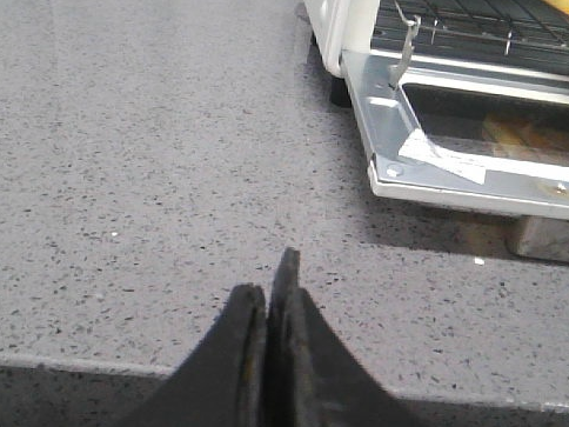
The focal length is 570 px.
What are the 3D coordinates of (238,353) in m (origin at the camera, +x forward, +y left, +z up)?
(0.089, 0.007, -0.021)

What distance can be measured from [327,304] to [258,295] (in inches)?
4.09

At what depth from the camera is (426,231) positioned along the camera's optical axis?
27.2cm

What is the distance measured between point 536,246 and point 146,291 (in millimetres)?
171

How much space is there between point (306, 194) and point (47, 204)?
0.390ft

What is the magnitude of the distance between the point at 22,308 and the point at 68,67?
238mm

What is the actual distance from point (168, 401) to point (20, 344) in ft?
0.42

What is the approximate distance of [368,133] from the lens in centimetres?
27.0

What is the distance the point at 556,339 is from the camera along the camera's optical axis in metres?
0.22

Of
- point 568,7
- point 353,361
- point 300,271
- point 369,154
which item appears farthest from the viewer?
point 568,7

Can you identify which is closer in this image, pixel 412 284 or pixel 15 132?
pixel 412 284

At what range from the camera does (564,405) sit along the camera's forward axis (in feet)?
0.63

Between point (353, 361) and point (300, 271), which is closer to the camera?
point (353, 361)

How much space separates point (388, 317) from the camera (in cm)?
21.6

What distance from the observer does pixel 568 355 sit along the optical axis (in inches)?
8.39

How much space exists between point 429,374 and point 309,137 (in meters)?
0.18

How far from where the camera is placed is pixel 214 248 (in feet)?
0.77

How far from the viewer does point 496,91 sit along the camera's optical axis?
1.176 ft

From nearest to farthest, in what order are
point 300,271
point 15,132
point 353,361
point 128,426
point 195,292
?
point 128,426, point 353,361, point 195,292, point 300,271, point 15,132

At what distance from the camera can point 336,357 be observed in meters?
0.09

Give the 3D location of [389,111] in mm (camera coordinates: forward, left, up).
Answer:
(296, -54, 53)

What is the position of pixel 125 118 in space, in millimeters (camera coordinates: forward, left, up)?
(331, 92, 55)

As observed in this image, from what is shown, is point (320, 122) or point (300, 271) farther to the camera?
point (320, 122)
